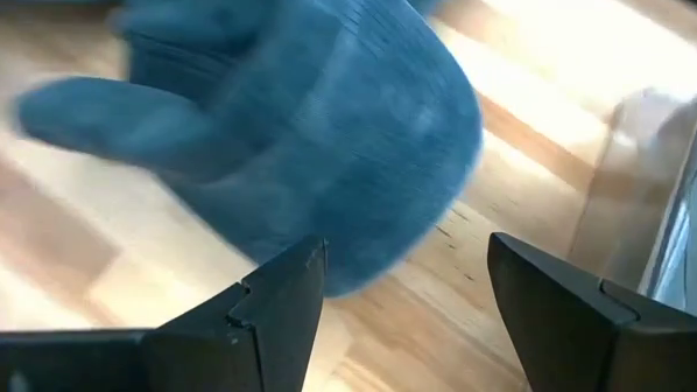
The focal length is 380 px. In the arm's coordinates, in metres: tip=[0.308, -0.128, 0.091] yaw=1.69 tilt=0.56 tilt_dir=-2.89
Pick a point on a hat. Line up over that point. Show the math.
Hat: at (294, 110)
Where the gripper would land: (413, 252)
Error right in the image: about -0.049 m
Error up in the image: about 0.057 m
Image right, in the arm's axes = (cos(yaw), sin(yaw)) = (cos(1.69), sin(1.69)) = (-0.119, 0.993)
Image up, in the arm's axes = (-sin(yaw), cos(yaw)) = (-0.993, -0.119)
Move = error right * image right + error up * image up = -0.049 * (-0.119, 0.993) + 0.057 * (-0.993, -0.119) = (-0.051, -0.055) m
Target = tip + move = (0.308, -0.128) + (-0.051, -0.055) = (0.257, -0.183) m
Distance to move = sqrt((-0.051)^2 + (-0.055)^2) = 0.075 m
Already lined up (within 0.02 m)? 0.075 >= 0.02, so no
